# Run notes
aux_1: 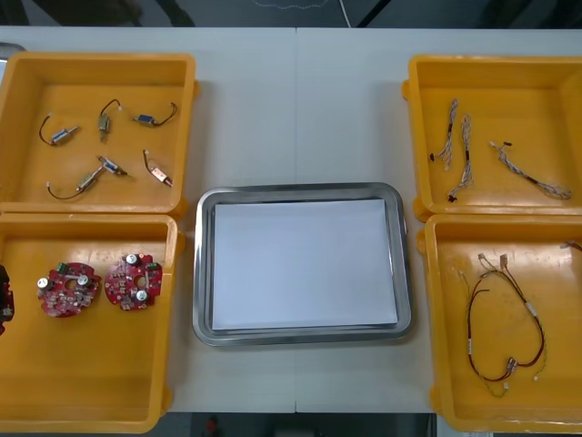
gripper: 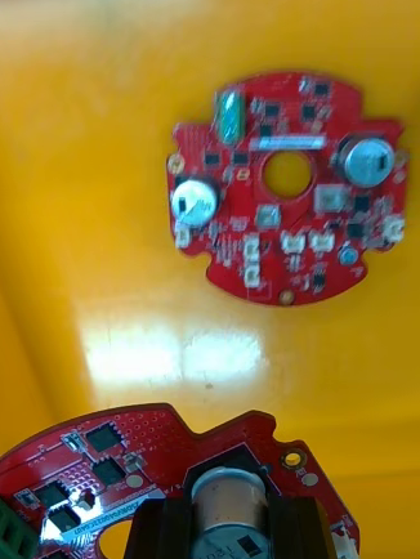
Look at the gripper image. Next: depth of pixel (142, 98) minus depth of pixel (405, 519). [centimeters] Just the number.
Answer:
-7.2
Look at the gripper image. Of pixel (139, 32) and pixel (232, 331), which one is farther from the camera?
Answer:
pixel (232, 331)
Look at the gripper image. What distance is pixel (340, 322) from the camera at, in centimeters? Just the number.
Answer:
23.1
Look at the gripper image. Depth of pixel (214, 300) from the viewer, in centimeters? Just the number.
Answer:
22.9
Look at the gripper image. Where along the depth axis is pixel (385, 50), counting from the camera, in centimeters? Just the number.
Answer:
17.5
